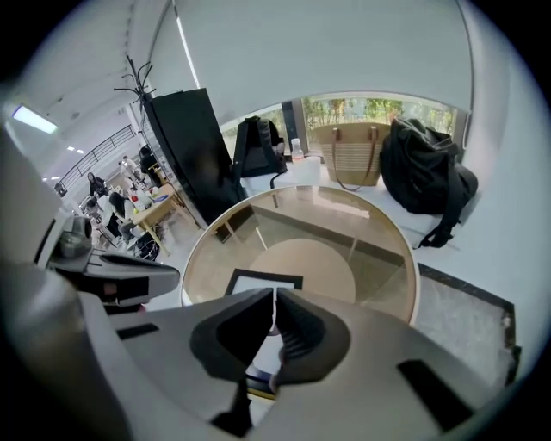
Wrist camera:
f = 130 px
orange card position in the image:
Not in view
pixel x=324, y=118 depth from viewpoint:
77.9 cm
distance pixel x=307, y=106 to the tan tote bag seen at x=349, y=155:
56.2 cm
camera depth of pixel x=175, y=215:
151.8 cm
